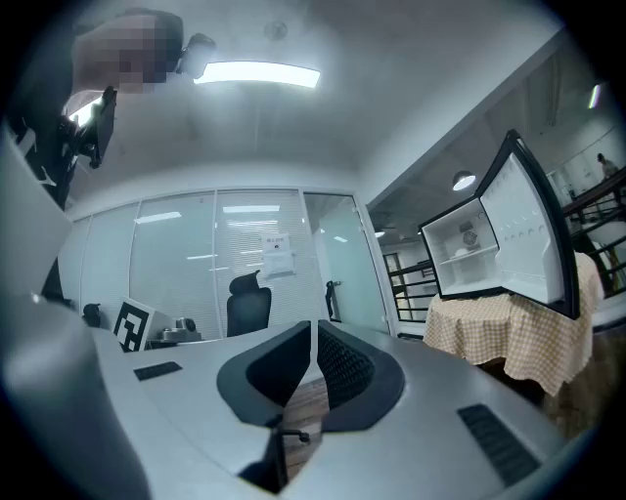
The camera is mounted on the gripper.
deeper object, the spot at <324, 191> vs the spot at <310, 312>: The spot at <324, 191>
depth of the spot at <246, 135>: 192 cm
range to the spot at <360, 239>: 224 cm
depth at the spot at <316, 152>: 236 cm
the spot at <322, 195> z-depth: 217 cm
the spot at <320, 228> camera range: 256 cm
